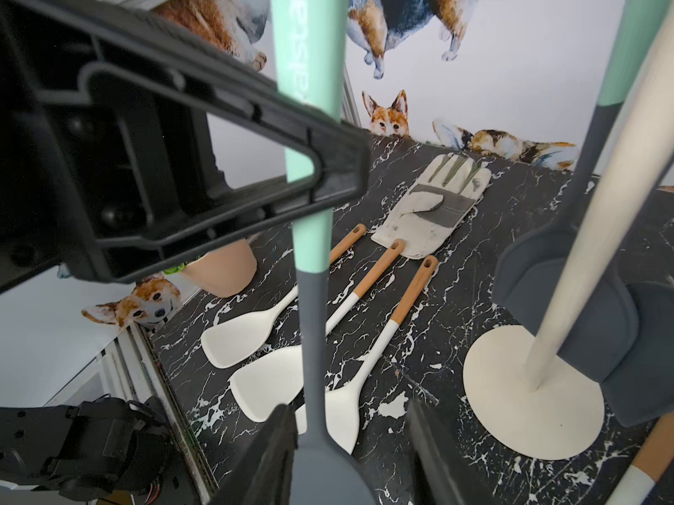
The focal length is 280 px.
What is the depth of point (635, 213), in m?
0.132
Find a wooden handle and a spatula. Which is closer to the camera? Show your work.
Wooden handle: pixel (399, 244), depth ≈ 49.6 cm
Spatula: pixel (340, 398), depth ≈ 37.6 cm
Comparison: 37.6 < 49.6
Closer to the camera: spatula
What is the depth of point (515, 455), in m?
0.300
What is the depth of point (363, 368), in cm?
39.4
